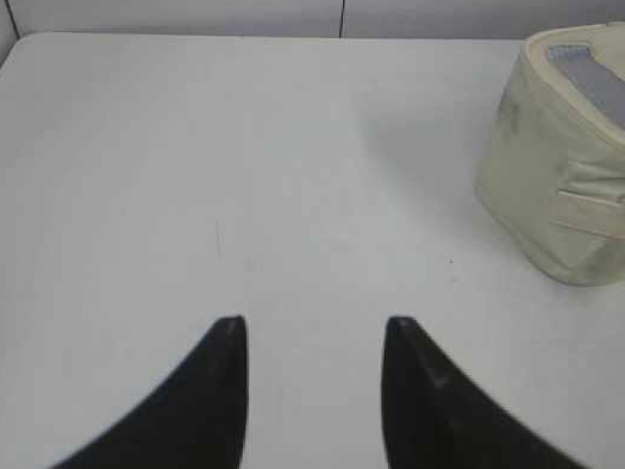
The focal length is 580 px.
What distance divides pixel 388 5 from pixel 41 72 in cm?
39.1

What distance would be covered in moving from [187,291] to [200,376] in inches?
12.14

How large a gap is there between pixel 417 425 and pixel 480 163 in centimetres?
41.0

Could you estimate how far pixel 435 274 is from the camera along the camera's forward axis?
41.6cm

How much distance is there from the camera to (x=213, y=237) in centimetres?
42.7

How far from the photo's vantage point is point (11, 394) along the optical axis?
0.338 meters

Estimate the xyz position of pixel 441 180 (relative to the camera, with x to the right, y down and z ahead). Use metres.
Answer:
(0.107, -0.045, 0.487)

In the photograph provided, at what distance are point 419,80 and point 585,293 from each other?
0.282 meters

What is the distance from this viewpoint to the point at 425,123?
1.779ft

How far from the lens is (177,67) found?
22.89 inches

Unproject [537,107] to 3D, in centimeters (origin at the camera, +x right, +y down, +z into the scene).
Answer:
(13.8, -7.8, 35.8)

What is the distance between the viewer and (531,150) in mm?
374

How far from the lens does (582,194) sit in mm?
349

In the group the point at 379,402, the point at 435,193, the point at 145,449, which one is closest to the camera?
the point at 145,449

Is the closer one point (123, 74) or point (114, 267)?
point (114, 267)

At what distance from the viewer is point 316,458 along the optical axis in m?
0.322

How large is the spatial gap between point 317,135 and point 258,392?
0.830 ft

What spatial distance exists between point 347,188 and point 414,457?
38.5 centimetres

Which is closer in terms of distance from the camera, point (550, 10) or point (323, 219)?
point (323, 219)

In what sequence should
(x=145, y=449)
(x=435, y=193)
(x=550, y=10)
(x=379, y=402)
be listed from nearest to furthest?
(x=145, y=449), (x=379, y=402), (x=435, y=193), (x=550, y=10)

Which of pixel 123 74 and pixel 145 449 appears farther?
pixel 123 74

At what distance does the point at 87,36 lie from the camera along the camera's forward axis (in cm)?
61.2

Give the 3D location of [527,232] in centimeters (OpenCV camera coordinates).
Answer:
(14.8, -0.2, 40.5)
